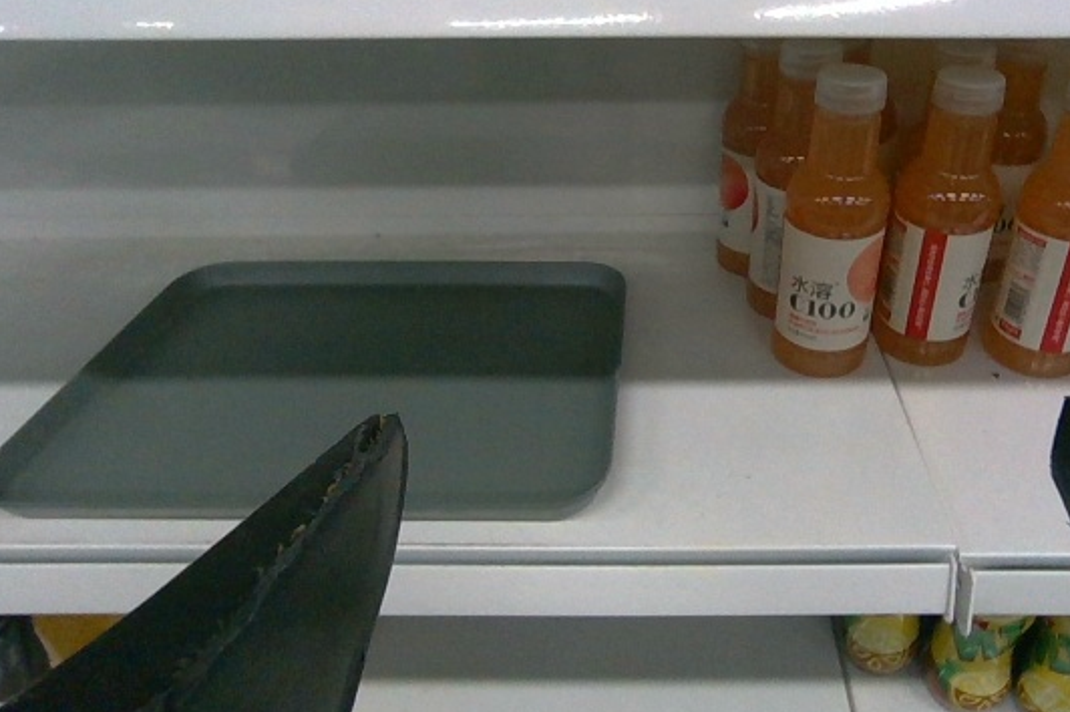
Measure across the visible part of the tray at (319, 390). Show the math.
Physical span ≈ 34.7 cm
Edges: (63, 390), (616, 390)
Span in the image = 616 − 63 = 553 px
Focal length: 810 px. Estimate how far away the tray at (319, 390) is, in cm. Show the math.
Distance from the camera = focal length × physical span / span in the image = 810 × 34.7 / 553 = 50.8 cm
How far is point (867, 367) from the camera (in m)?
0.541
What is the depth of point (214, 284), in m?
0.621
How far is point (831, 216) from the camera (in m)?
0.482
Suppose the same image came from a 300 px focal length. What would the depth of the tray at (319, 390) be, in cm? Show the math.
Distance from the camera = focal length × physical span / span in the image = 300 × 34.7 / 553 = 18.8 cm
